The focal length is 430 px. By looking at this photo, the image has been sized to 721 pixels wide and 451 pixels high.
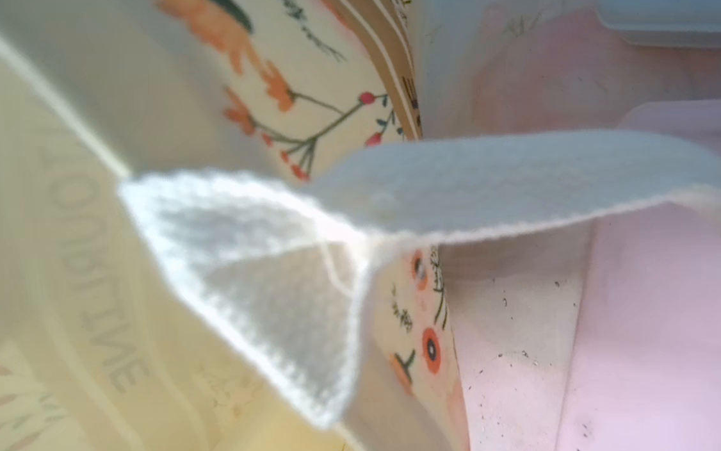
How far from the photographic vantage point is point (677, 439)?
14.8 centimetres

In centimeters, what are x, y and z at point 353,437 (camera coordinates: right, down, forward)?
(-0.1, 3.2, 7.0)

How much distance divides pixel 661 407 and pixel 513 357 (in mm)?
108

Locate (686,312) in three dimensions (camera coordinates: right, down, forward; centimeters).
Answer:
(12.8, 3.2, 14.8)

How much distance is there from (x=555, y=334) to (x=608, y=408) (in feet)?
0.201

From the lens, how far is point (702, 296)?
0.143 m

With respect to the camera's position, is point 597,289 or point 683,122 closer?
point 683,122

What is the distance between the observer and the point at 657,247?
159 millimetres

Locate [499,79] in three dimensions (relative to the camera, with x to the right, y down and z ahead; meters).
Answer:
(0.095, -0.092, 0.283)

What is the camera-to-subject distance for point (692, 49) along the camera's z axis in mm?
175

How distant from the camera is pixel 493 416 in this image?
0.270 metres

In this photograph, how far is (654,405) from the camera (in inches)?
6.17

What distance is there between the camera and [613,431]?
171 millimetres

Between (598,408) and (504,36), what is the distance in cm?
22.2

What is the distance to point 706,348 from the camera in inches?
5.54

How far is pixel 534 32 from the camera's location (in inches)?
10.18

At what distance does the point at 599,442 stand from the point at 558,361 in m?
0.056

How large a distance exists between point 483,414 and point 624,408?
12.4cm

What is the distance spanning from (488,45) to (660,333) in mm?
212
